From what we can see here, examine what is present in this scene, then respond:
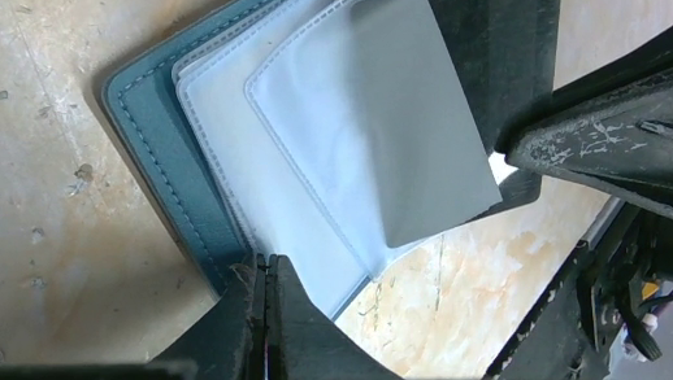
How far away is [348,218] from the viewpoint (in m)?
0.169

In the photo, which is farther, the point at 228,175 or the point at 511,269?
the point at 511,269

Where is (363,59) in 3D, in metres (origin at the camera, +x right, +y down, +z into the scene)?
(0.007, -0.035, 0.152)

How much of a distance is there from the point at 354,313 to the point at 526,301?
14.0 cm

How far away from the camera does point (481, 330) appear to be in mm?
265

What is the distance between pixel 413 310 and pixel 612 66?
4.22 inches

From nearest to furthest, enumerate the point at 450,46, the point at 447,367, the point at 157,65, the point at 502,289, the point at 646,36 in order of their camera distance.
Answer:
the point at 157,65
the point at 450,46
the point at 447,367
the point at 502,289
the point at 646,36

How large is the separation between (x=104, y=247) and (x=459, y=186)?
0.343 ft

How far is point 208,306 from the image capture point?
0.473 ft

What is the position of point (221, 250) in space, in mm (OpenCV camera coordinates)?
(-29, 16, 140)

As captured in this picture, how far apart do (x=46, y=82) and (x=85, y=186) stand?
0.023 meters

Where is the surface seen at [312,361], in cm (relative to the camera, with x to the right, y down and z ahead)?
(-0.4, 2.5, 8.2)

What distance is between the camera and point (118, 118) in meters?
0.115

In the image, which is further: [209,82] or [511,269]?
[511,269]

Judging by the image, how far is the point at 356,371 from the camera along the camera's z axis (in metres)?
0.078

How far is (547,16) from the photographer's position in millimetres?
155

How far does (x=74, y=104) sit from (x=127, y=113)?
0.011 meters

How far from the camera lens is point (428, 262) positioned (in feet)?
0.730

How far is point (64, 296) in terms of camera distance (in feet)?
0.373

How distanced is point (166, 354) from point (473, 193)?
117 millimetres

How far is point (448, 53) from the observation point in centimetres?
15.3

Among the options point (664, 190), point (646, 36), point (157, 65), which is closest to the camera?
point (157, 65)

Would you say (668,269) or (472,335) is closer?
(472,335)
